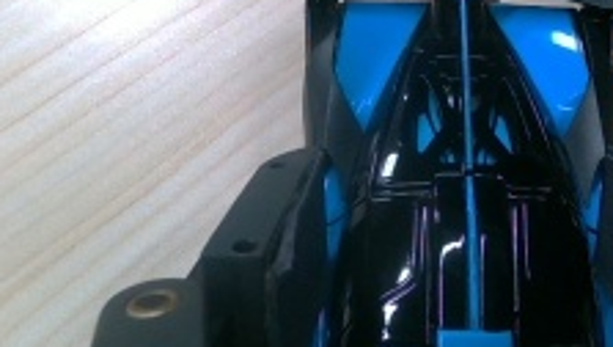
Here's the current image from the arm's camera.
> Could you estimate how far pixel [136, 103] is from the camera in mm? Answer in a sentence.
I'd estimate 163 millimeters.
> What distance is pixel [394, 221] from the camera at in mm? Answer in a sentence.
It's roughly 88 millimeters from the lens.
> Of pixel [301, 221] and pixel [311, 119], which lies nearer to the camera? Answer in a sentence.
Pixel [301, 221] is closer.
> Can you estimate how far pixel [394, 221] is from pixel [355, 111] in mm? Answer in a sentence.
It's about 24 millimeters.
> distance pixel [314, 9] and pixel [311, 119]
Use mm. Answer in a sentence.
The distance is about 26 millimeters.
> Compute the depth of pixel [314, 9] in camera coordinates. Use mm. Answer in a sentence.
It's 118 millimeters away.
